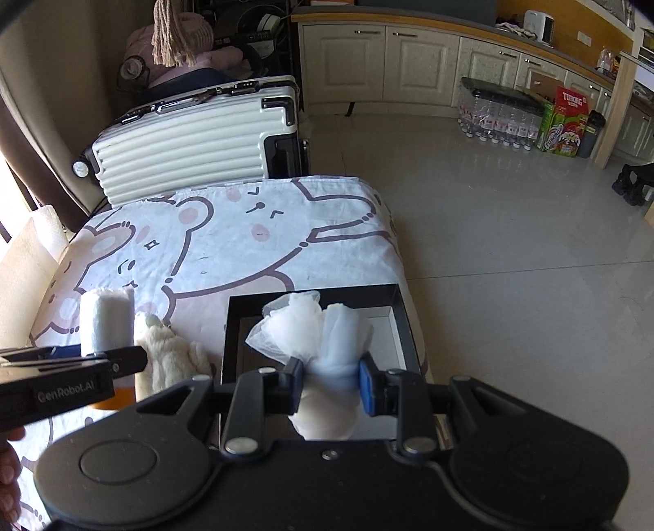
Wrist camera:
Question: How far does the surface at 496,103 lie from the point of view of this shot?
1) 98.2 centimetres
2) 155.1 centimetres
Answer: 1

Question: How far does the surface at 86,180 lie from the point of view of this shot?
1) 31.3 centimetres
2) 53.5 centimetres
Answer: 2

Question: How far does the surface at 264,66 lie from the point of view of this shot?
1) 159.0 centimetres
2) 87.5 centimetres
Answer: 2

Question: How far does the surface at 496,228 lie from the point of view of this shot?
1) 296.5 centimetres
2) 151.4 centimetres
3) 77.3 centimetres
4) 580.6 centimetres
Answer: 3

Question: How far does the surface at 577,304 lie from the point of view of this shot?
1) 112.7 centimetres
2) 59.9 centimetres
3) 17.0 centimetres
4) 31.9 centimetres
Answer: 2

